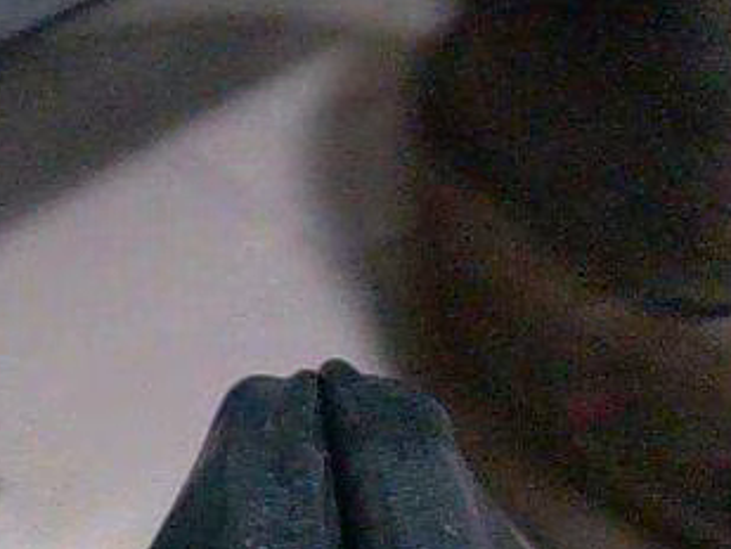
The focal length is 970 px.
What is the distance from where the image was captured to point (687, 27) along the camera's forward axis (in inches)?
18.59

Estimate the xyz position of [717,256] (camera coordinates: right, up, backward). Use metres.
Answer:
(0.183, 0.009, -0.539)

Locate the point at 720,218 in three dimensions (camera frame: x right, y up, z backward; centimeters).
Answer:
(17.7, 2.7, -52.1)

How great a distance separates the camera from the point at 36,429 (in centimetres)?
90.3

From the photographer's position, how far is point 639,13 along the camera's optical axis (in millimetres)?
491

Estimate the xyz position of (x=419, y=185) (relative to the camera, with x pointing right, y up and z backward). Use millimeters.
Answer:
(43, 73, -824)

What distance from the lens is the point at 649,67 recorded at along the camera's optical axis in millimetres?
502

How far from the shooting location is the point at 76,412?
91.8 cm

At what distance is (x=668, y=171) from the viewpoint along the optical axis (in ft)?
1.72

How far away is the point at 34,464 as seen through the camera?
0.88 m

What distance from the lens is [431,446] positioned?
78 mm

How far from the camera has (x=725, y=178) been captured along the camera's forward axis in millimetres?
504
